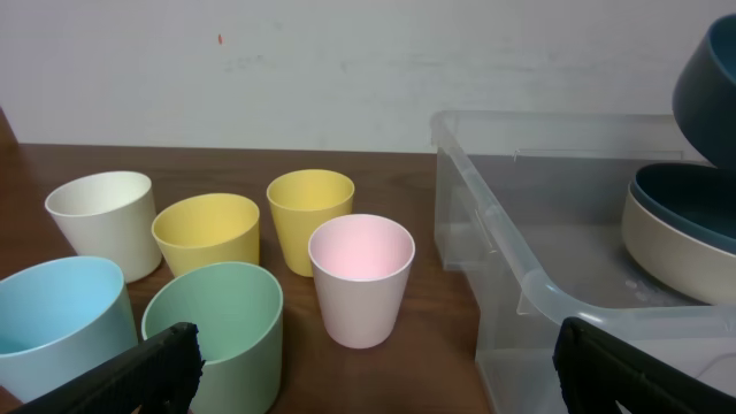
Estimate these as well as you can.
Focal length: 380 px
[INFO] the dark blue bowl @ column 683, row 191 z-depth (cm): 36.8
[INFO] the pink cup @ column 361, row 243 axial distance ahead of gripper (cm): 18.9
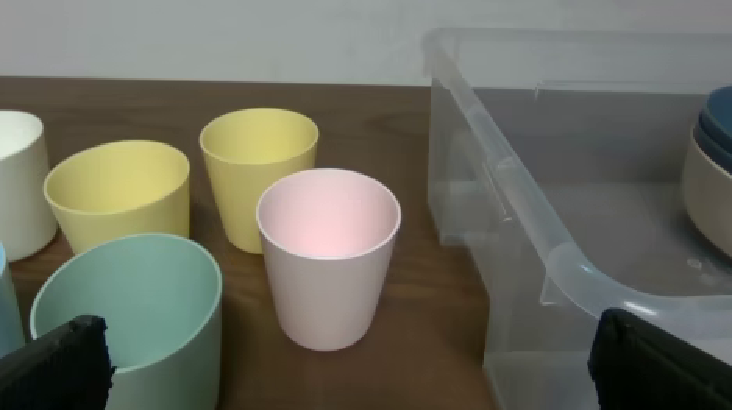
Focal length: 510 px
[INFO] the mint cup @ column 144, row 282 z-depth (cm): 25.3
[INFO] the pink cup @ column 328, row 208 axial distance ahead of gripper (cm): 18.9
